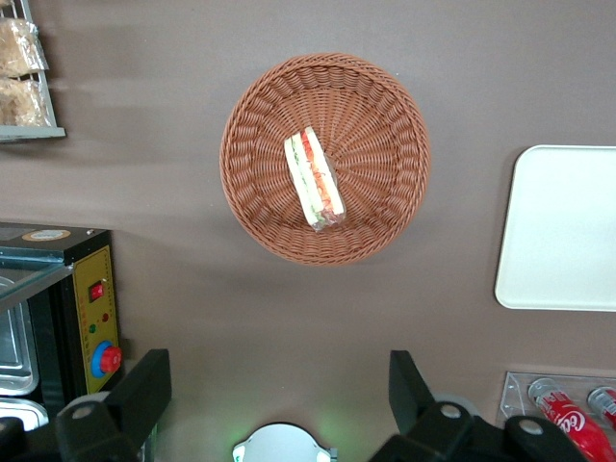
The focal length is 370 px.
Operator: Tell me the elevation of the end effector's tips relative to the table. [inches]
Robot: 17.4
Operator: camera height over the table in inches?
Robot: 23.0
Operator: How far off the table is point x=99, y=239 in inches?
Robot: 1.4
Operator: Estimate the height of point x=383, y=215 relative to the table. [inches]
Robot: 1.0
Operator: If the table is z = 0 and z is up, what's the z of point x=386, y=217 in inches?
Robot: 1.2
